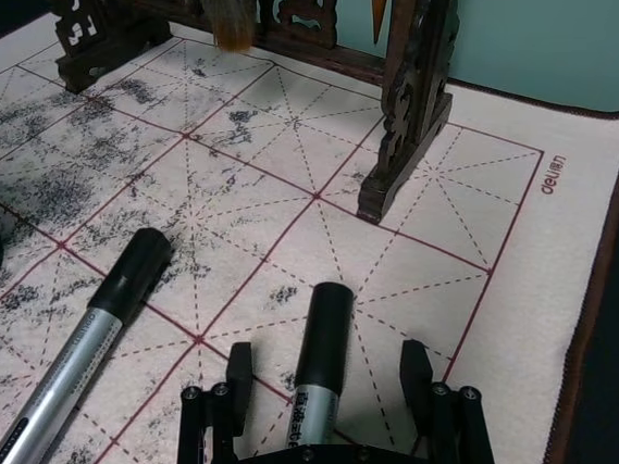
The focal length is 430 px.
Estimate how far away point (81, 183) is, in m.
0.26
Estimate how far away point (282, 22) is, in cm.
23.5
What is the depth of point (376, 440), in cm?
16.2
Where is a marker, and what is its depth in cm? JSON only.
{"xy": [15, 461], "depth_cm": 15.0}
